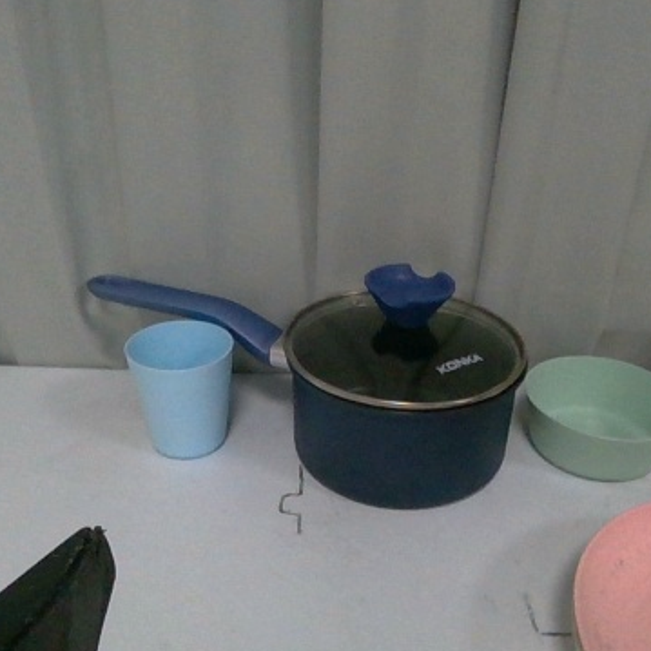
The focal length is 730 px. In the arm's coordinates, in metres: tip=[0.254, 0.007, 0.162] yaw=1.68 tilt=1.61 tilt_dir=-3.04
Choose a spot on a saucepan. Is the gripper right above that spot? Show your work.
Saucepan: at (432, 425)
Going straight down, the gripper lands: below the picture
Error right in the picture ≈ 0.067 m
Error up in the picture ≈ 0.310 m
Picture right, in the arm's axes = (cos(yaw), sin(yaw)) = (cos(1.68), sin(1.68)) = (-0.109, 0.994)
Picture up, in the arm's axes = (-sin(yaw), cos(yaw)) = (-0.994, -0.109)
Move = error right * picture right + error up * picture up = 0.067 * (-0.109, 0.994) + 0.310 * (-0.994, -0.109) = (-0.315, 0.033) m
Target = tip + move = (0.254, 0.007) + (-0.315, 0.033) = (-0.061, 0.040) m
Length of the move = sqrt((-0.315)^2 + 0.033^2) = 0.317 m
Lined up (within 0.02 m)? 0.317 >= 0.02, so no
